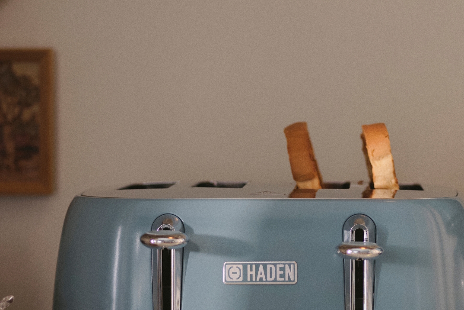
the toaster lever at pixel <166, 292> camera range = 0.98 m.
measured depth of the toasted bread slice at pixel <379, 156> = 1.07 m.
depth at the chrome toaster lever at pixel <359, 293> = 0.98 m.
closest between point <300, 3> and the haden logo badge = The haden logo badge.
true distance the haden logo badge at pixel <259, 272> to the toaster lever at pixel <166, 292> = 0.07 m.
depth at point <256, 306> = 0.98 m.
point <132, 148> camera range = 1.33 m.
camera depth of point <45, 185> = 1.32 m.
